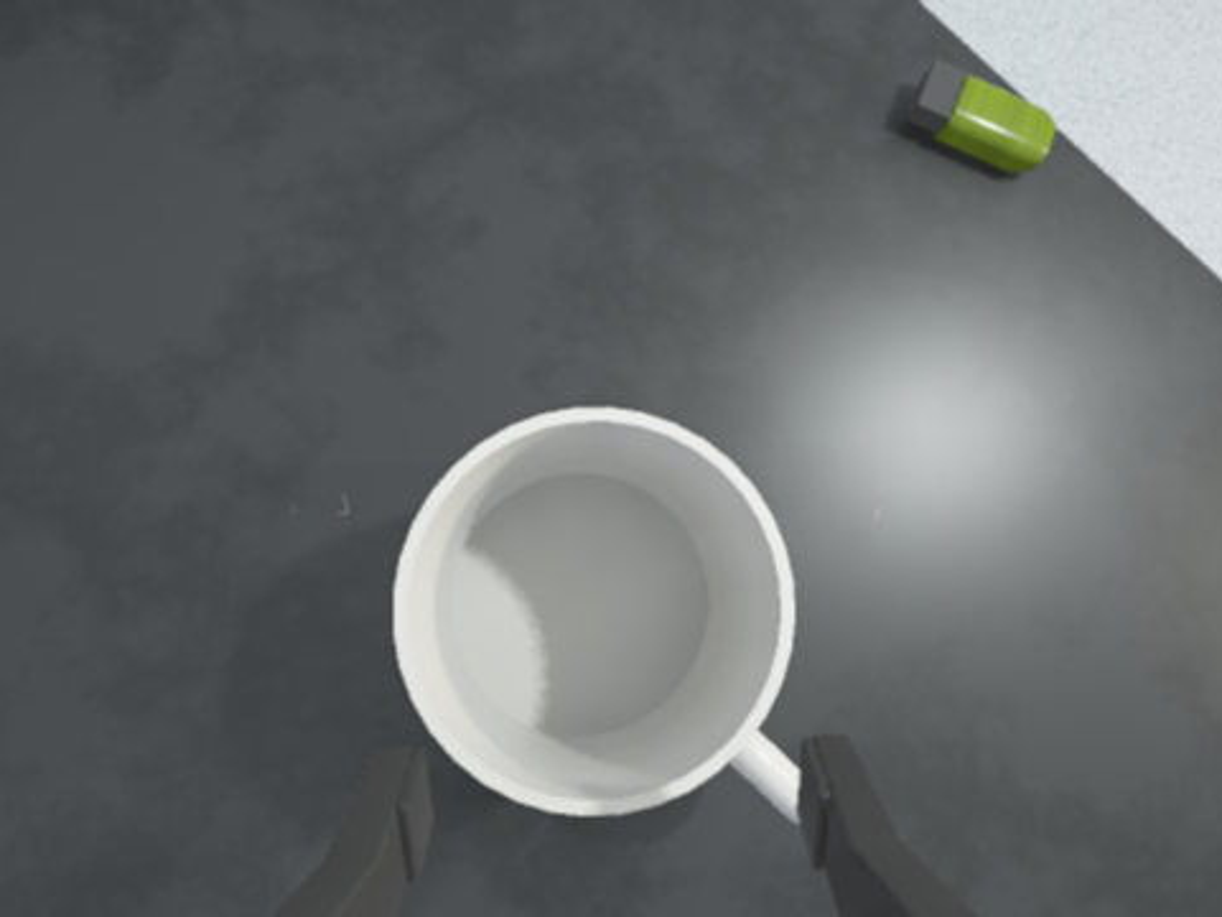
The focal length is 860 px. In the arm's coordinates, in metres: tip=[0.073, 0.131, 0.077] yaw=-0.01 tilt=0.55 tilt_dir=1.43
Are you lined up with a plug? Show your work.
Plug: pixel (981, 118)
Spot straight below the gripper: (583, 696)
Offset right in the image ≈ 0.148 m
Offset up in the image ≈ 0.199 m
Image right, in the arm's axes = (cos(yaw), sin(yaw)) = (cos(-0.01), sin(-0.01)) = (1.000, -0.010)
Image up, in the arm's axes = (-sin(yaw), cos(yaw)) = (0.010, 1.000)
Move = offset right · image right + offset up · image up = 0.148 · (1.000, -0.010) + 0.199 · (0.010, 1.000) = (0.150, 0.198) m
Target = tip + move = (0.073, 0.131) + (0.150, 0.198) = (0.223, 0.329) m
Distance to move = √(0.150² + 0.198²) = 0.248 m
Lined up (within 0.02 m)? 0.248 ≥ 0.02, so no
